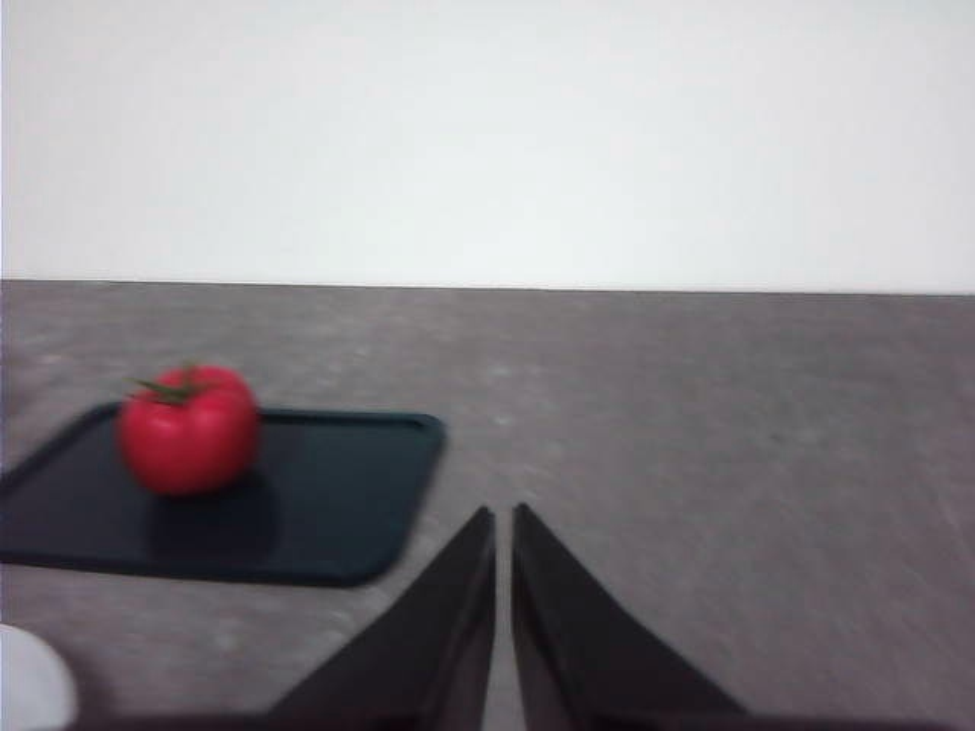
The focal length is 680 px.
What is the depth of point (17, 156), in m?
0.742
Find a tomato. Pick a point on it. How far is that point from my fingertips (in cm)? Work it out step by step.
Where the fingertips would meet: at (505, 528), depth ≈ 12.3 cm
Tomato: at (188, 427), depth ≈ 38.5 cm
Forward = object depth − fingertip depth = 38.5 − 12.3 = 26.2 cm
Right of the fingertips ≈ -17.5 cm
Down from the fingertips ≈ 0.6 cm
Straight-line distance = √(forward² + right² + down²) = √(26.2² + (-17.5)² + 0.6²) = 31.5 cm
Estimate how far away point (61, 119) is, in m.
0.720
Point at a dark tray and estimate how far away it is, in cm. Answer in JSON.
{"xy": [326, 503], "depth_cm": 40.7}
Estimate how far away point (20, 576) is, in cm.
36.5
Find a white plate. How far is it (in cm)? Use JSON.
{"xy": [38, 696], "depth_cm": 28.7}
